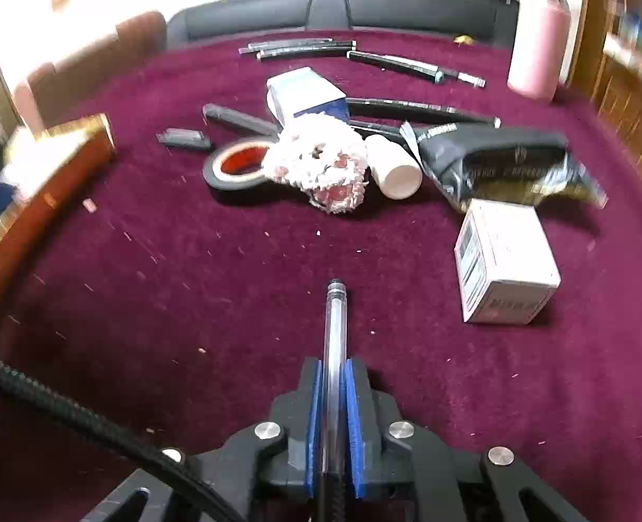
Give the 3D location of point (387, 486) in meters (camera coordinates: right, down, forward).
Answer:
(0.016, 0.054, 0.064)

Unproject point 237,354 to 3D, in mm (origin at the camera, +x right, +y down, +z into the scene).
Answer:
(-37, 40, 135)

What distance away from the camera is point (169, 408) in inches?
4.74

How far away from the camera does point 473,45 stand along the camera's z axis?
0.46m

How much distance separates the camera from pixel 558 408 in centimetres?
10.1

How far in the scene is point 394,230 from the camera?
0.565ft

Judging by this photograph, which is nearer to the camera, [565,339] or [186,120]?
[565,339]

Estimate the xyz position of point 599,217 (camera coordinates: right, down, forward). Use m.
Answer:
(0.200, -0.037, 0.168)

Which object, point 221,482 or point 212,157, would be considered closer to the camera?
point 221,482

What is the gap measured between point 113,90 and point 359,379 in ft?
2.34

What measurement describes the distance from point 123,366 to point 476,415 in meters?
0.16

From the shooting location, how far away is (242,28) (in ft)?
3.88

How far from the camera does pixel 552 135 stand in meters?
0.15

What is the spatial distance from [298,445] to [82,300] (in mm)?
171

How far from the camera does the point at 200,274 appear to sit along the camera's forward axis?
0.543 feet

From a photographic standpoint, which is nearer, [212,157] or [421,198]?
[421,198]

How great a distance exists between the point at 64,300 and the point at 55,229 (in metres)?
0.10

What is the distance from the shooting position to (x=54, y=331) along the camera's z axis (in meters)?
0.15

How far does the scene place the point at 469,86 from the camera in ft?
1.03

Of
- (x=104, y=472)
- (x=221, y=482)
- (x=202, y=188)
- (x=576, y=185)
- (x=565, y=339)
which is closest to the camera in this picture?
(x=221, y=482)

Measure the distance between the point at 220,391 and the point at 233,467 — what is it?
0.07m

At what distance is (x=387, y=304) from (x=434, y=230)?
55mm

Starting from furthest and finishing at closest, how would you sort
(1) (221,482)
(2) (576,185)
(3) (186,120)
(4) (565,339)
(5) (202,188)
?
(3) (186,120)
(5) (202,188)
(2) (576,185)
(4) (565,339)
(1) (221,482)
